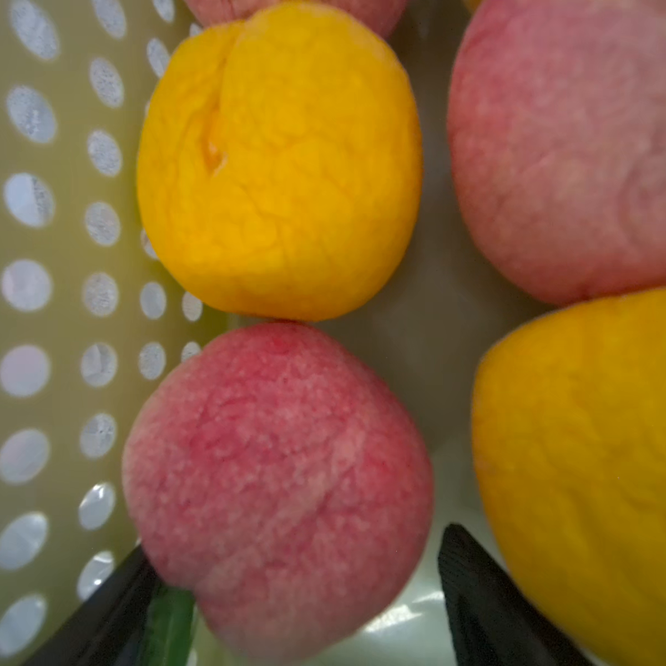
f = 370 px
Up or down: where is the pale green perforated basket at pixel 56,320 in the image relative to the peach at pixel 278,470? up
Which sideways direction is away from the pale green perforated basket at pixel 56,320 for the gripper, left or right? right
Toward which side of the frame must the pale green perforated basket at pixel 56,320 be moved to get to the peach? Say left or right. right
